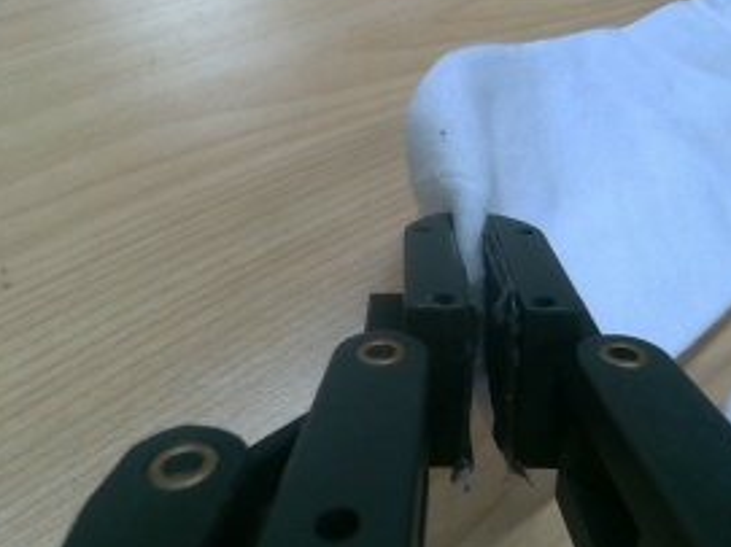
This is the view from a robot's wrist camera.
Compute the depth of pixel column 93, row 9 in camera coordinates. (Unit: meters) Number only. 0.197
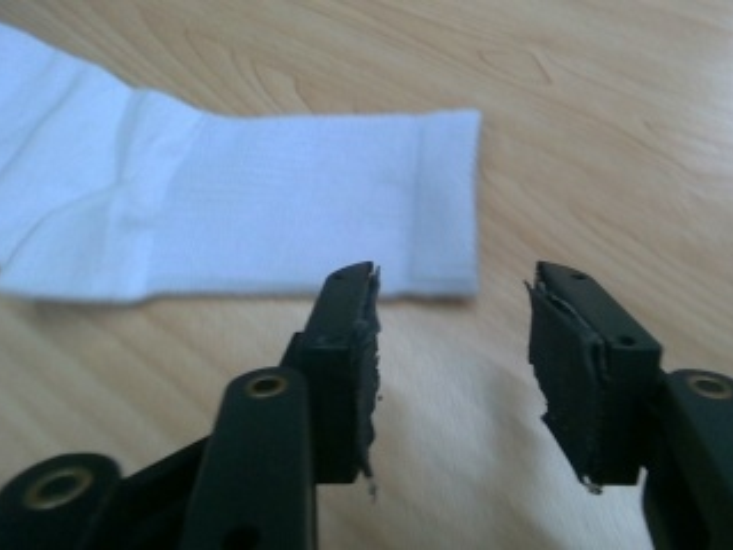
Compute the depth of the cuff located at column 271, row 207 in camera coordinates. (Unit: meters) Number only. 0.167
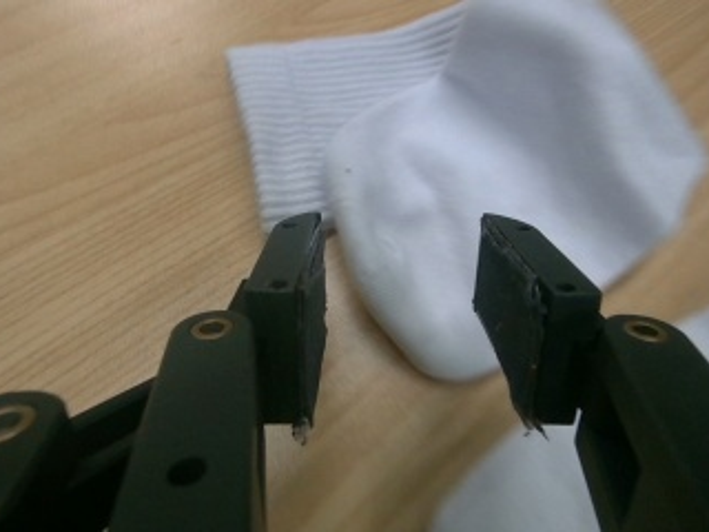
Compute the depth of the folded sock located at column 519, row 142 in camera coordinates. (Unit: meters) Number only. 0.153
